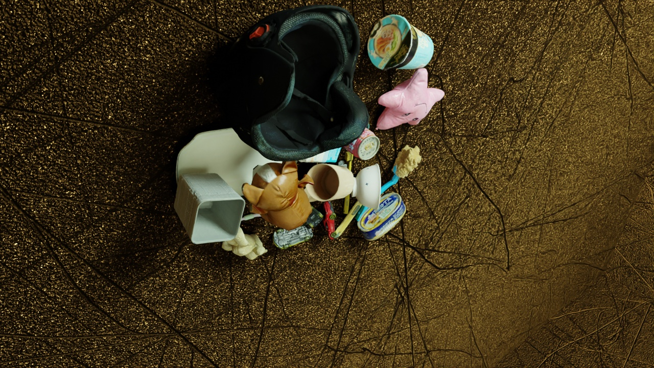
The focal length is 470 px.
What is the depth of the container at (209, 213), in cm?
86.0
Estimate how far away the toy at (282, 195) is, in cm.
94.7
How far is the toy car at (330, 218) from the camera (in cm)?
119.3
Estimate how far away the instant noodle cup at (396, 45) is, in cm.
100.6
